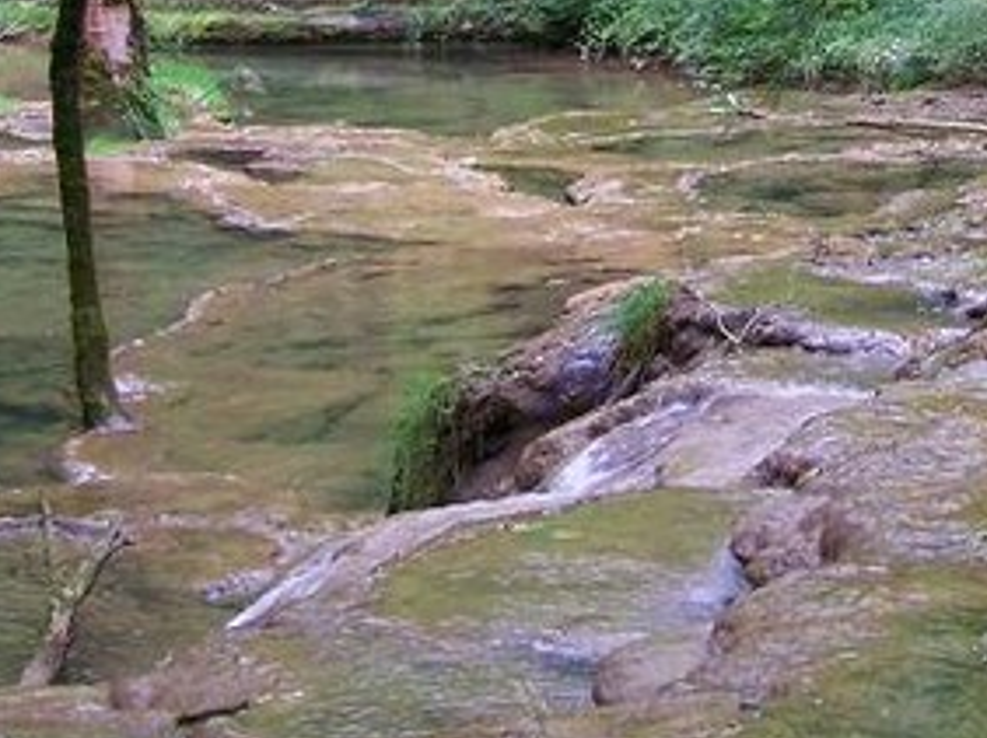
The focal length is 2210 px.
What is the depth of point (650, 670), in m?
6.979
